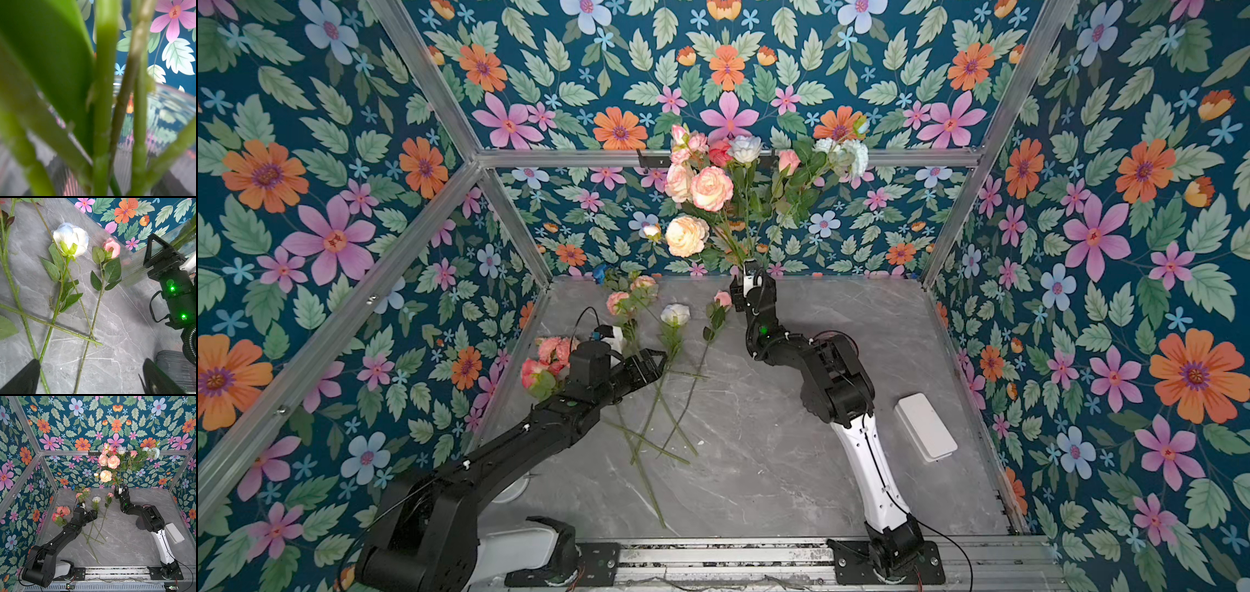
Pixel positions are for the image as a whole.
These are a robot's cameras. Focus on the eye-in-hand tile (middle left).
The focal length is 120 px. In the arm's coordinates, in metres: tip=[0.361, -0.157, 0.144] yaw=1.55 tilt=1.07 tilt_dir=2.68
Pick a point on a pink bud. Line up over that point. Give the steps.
Pink bud: pixel (111, 245)
Going straight down, the gripper lands at: (43, 361)
Offset right in the picture ≈ 0.121 m
Offset up in the picture ≈ 0.276 m
Picture right, in the arm's axes = (cos(yaw), sin(yaw)) = (cos(1.55), sin(1.55)) = (0.021, 1.000)
Picture up, in the arm's axes = (-sin(yaw), cos(yaw)) = (-1.000, 0.021)
Move = offset right * picture right + offset up * picture up = 0.121 * (0.021, 1.000) + 0.276 * (-1.000, 0.021) = (-0.273, 0.127) m
Goal = tip + move = (0.361, -0.157) + (-0.273, 0.127) = (0.088, -0.030) m
Length of the move = sqrt((-0.273)^2 + 0.127^2) = 0.301 m
Lined up to begin with (within 0.02 m)? 0.301 >= 0.02, so no
